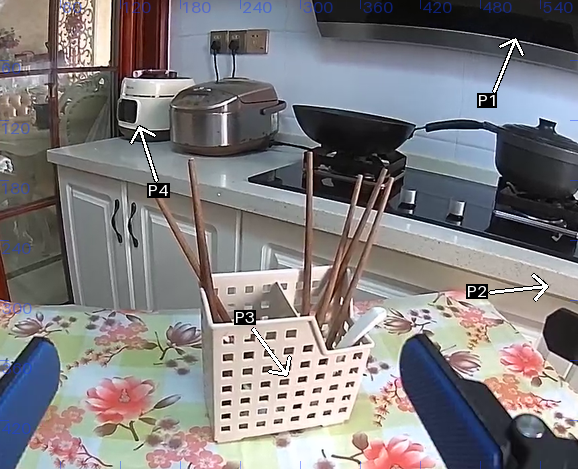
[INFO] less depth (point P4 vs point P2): Point P2
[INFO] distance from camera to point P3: 34.7 cm
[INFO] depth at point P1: 88.3 cm
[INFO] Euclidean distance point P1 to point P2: 67.5 cm
